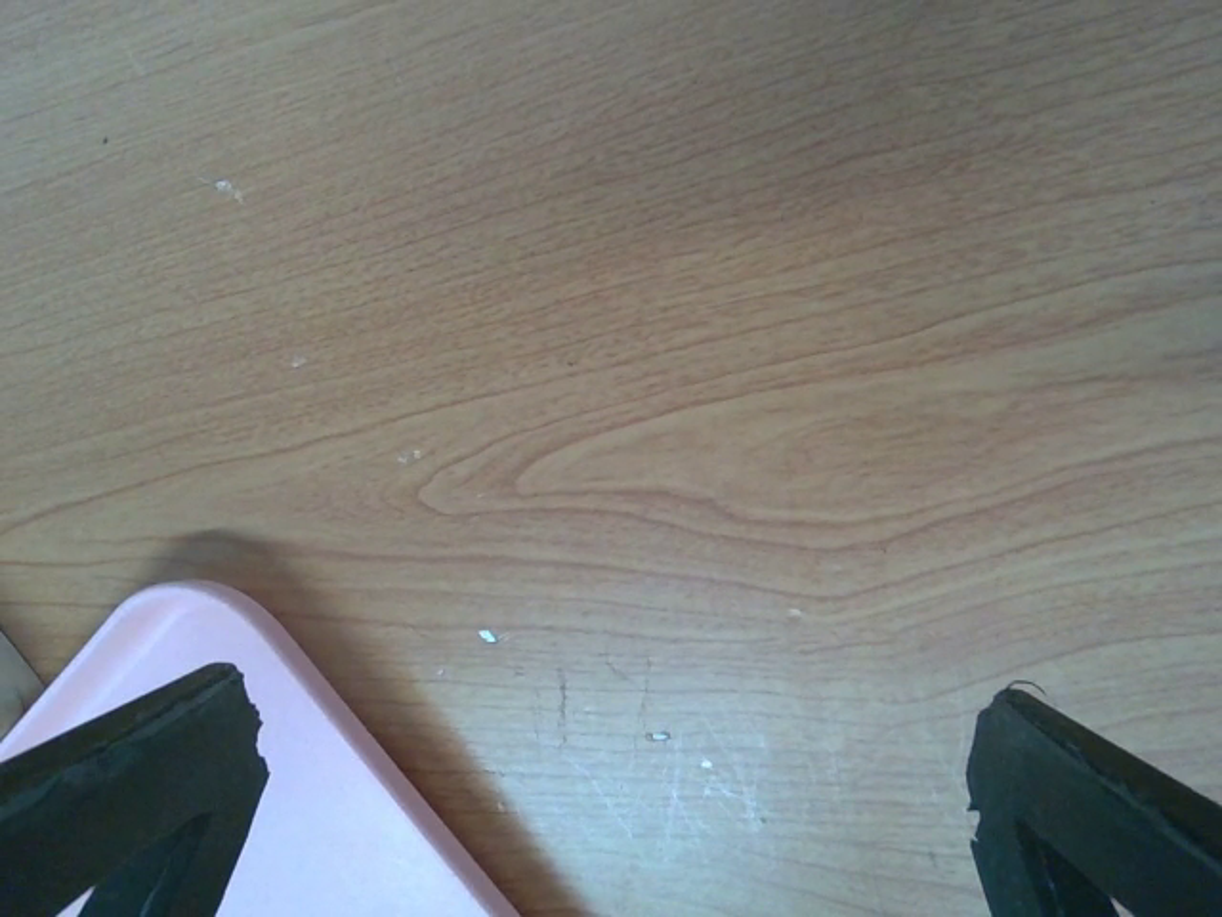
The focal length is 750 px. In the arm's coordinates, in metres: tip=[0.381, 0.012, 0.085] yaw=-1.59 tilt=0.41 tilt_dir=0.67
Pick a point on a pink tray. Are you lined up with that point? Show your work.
Pink tray: pixel (346, 839)
Spot straight below the gripper: (712, 565)
Offset right in the image ~ -0.098 m
Offset up in the image ~ -0.086 m
Image right, in the arm's axes = (cos(yaw), sin(yaw)) = (cos(-1.59), sin(-1.59)) = (-0.019, -1.000)
Image up, in the arm's axes = (-sin(yaw), cos(yaw)) = (1.000, -0.019)
Move = offset right * image right + offset up * image up = -0.098 * (-0.019, -1.000) + (-0.086) * (1.000, -0.019) = (-0.084, 0.100) m
New position = tip + move = (0.381, 0.012) + (-0.084, 0.100) = (0.297, 0.112) m
Distance to move = sqrt((-0.084)**2 + 0.100**2) = 0.131 m
Lined up (within 0.02 m)? 0.131 >= 0.02, so no
